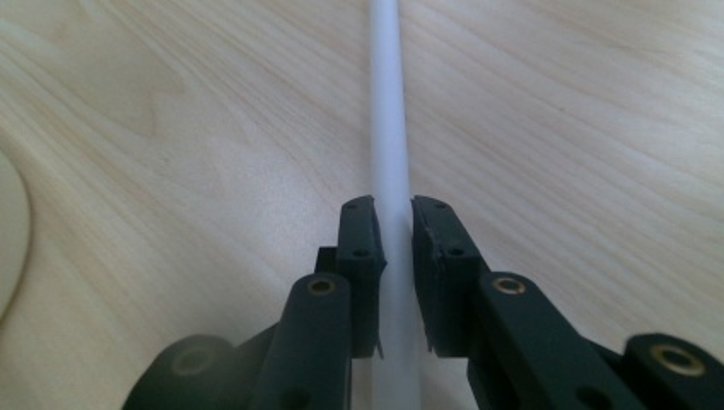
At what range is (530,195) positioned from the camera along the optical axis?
132 millimetres

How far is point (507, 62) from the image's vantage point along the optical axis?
6.39 inches

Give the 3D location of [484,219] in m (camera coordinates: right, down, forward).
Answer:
(0.042, 0.005, 0.128)

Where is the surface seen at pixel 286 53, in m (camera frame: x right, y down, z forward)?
(-0.034, -0.067, 0.165)

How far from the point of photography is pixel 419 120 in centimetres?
14.8

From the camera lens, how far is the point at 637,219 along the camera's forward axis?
12.8cm

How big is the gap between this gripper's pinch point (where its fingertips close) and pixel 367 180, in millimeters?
22

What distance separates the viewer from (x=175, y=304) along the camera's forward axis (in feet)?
0.38

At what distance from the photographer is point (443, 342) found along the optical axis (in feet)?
0.25

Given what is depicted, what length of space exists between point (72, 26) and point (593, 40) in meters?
0.24

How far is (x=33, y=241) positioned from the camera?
125mm

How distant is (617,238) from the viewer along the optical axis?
0.410ft

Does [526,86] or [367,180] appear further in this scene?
[526,86]

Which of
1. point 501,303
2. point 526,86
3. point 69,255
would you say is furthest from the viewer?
point 526,86

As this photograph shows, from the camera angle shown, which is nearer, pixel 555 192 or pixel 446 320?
pixel 446 320

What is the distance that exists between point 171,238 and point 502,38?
0.532ft

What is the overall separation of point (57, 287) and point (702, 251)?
211mm

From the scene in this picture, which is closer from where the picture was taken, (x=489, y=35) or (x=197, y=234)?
(x=197, y=234)

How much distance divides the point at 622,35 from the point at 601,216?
9.9 cm

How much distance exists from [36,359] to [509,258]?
0.15 m

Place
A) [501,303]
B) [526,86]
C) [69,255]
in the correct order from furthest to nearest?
[526,86] → [69,255] → [501,303]

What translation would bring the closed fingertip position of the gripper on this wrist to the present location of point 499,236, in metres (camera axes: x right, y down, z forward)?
(0.038, 0.004, 0.013)

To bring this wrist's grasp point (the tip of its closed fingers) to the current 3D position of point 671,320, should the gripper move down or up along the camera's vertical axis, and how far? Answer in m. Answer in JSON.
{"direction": "down", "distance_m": 0.029}

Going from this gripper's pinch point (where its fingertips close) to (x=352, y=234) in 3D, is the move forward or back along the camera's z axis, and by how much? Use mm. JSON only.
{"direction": "back", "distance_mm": 29}

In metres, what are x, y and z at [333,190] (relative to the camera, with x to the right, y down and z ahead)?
(-0.010, -0.005, 0.134)

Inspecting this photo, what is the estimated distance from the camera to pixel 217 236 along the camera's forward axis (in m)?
0.13

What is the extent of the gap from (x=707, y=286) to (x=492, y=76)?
10.6 centimetres
